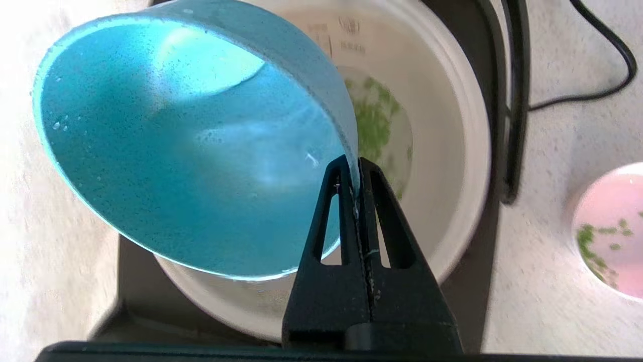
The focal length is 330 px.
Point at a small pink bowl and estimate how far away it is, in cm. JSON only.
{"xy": [611, 232], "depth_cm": 30.5}
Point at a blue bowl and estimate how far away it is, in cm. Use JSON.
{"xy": [186, 146], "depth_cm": 15.1}
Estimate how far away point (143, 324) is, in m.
0.22
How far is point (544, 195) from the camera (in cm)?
32.1
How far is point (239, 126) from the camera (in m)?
0.16
